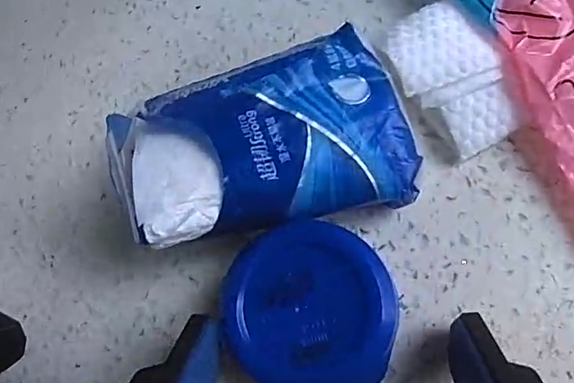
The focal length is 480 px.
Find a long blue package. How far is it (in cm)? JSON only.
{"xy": [303, 131], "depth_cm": 11.1}
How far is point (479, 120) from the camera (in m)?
0.125
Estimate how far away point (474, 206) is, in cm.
12.7
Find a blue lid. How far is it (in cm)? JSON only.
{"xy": [307, 296], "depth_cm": 10.7}
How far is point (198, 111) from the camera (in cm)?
11.5
